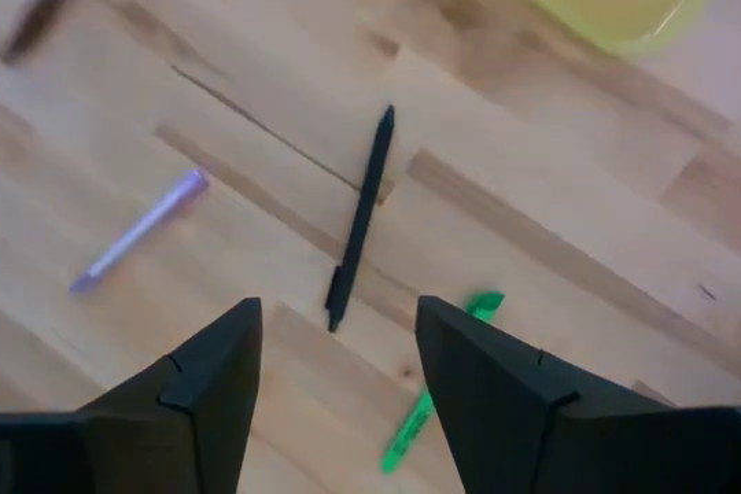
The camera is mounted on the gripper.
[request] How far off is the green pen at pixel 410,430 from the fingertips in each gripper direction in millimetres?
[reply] 56 mm right, then 155 mm down, then 129 mm forward
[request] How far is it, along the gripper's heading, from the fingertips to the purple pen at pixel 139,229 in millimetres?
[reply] 194 mm
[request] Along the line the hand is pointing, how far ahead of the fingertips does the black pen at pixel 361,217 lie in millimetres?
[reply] 174 mm
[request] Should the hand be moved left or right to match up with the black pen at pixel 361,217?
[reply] right
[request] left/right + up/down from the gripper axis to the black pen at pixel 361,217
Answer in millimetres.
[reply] 24 mm right, then 27 mm down
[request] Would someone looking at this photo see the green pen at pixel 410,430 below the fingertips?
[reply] yes
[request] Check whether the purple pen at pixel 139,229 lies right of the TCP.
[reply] no
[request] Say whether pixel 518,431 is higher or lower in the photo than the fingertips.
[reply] lower
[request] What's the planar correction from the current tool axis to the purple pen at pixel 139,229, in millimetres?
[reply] 125 mm left, then 42 mm down
